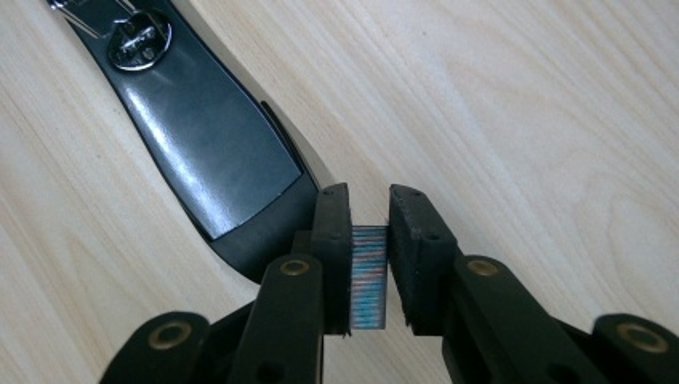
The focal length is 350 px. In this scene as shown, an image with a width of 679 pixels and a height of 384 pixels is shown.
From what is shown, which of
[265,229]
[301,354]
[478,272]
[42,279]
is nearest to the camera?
[301,354]

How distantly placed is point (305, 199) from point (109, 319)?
102 millimetres

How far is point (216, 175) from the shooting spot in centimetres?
13.2

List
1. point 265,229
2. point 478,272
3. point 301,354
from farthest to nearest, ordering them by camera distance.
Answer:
point 265,229
point 478,272
point 301,354

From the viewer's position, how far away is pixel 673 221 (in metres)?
0.139

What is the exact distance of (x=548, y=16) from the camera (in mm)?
147

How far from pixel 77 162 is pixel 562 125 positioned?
210 millimetres

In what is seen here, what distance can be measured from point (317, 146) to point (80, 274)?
0.117 meters

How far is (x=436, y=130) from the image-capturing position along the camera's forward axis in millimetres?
146

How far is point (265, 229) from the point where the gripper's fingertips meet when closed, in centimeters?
4.2

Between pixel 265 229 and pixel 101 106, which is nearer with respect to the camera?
pixel 265 229

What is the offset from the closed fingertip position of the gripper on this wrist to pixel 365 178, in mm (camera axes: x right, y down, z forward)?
(2, -12, 34)

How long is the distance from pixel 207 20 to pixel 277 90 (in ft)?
0.152

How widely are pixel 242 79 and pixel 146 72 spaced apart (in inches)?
1.47

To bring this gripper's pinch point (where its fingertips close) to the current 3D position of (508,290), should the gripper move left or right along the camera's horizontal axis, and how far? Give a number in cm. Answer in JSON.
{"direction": "right", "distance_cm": 2.3}

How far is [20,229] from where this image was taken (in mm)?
153

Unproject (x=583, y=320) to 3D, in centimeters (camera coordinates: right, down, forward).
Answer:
(9.8, 5.2, 13.8)

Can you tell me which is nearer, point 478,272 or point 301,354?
point 301,354

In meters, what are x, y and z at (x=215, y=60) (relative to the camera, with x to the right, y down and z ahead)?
(-0.049, -0.052, 0.137)

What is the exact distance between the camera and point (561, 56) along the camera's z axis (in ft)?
0.477

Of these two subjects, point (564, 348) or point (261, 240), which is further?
point (261, 240)

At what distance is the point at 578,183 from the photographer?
0.142 meters

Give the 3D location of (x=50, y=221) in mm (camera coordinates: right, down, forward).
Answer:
(-128, 13, 153)

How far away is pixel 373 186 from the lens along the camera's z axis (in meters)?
0.146

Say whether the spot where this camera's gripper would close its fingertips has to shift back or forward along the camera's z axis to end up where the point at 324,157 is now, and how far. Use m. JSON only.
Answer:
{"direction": "forward", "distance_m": 0.036}

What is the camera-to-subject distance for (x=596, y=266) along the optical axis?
0.139 meters

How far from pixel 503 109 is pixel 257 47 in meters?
0.109
